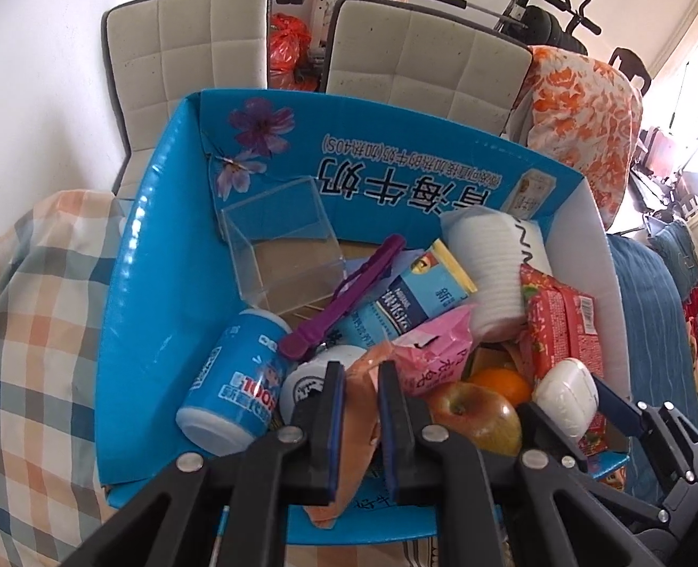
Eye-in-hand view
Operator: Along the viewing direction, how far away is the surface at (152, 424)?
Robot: That's 14.8 cm.
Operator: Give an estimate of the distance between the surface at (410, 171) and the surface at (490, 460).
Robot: 21.4 cm or so.
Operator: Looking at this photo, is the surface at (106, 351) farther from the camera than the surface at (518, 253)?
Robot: no
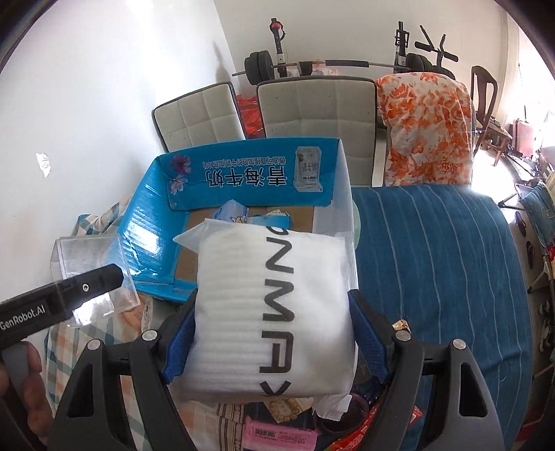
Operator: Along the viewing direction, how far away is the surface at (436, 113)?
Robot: That's 42.0 cm.
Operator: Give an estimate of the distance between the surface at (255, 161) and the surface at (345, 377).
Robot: 32.5 cm or so.
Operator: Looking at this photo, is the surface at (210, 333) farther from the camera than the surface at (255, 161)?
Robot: no
